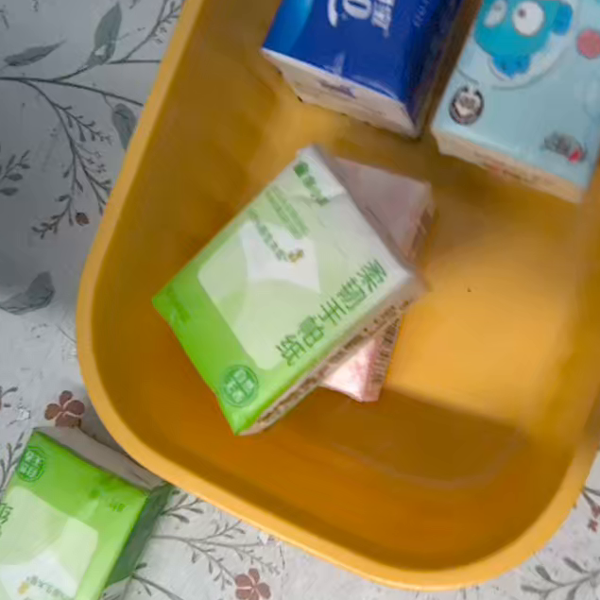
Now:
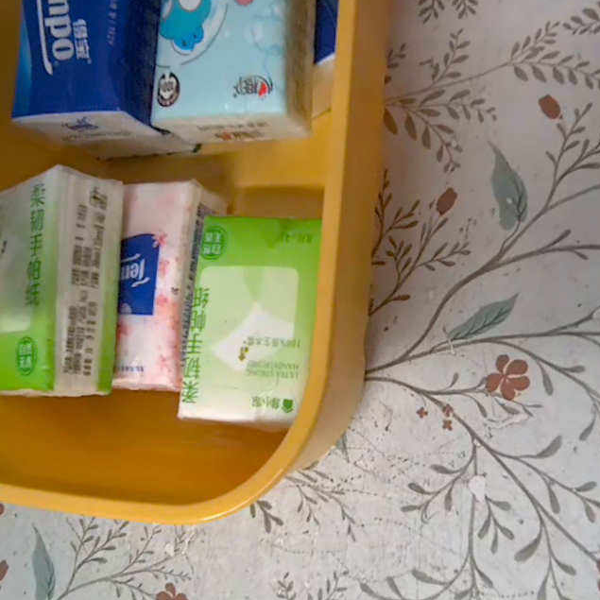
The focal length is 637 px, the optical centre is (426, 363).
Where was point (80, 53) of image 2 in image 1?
[377, 19]
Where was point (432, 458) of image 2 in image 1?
[567, 551]
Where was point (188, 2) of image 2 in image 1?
[523, 23]
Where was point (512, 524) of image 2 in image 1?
out of view
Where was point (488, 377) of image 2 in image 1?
out of view
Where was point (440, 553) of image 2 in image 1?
out of view
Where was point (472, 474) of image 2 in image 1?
out of view
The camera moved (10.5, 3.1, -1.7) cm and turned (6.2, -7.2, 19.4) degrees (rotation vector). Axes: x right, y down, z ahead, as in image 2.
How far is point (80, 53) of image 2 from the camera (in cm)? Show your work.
Same point in image 1: (377, 19)
Lens distortion: small, but non-square pixels can throw off triangulation
Estimated depth ~ 22.7 cm
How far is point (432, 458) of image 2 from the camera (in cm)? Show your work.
Same point in image 1: (567, 551)
Lens distortion: small, but non-square pixels can throw off triangulation
Estimated depth ~ 24.3 cm
